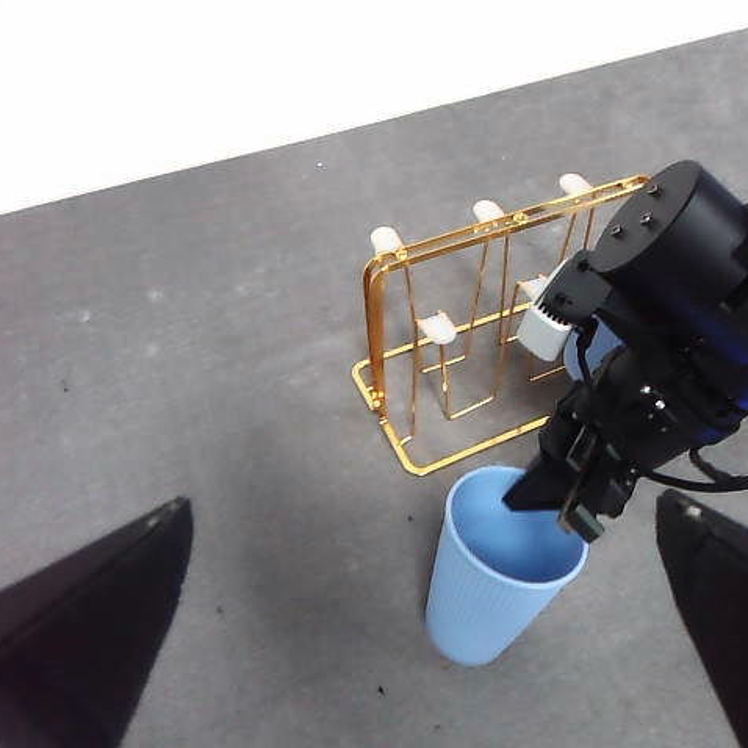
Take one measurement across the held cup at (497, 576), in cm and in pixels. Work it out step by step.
Physical span ≈ 7.2 cm
Edge pixels: (441, 523), (537, 614)
Span in pixels = √((537 - 441)² + (614 - 523)²) = 132 px
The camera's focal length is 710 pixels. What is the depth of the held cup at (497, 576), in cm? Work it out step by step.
Distance = focal length · physical span / span in pixels = 710 · 7.2 / 132 = 38.7 cm
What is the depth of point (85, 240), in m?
0.73
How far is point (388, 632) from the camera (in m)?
0.48
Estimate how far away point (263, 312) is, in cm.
66.8
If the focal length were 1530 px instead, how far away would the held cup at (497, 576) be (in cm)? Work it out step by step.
Distance = focal length · physical span / span in pixels = 1530 · 7.2 / 132 = 83.5 cm
